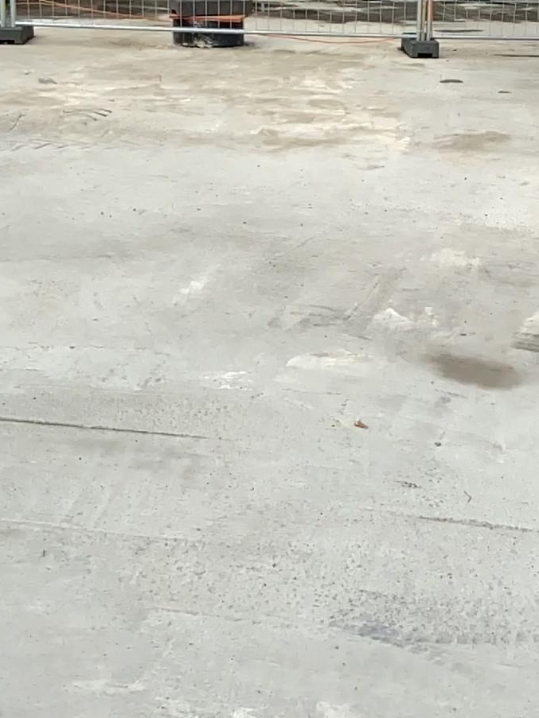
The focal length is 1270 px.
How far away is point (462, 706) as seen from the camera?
93.7 inches

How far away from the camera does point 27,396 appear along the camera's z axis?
3617mm

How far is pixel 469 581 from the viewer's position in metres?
2.77

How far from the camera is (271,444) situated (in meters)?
3.38

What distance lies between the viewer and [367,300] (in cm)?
444

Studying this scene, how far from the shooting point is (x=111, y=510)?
9.95 feet

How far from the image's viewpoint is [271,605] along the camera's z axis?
8.78 ft

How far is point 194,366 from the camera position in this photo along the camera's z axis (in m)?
3.85
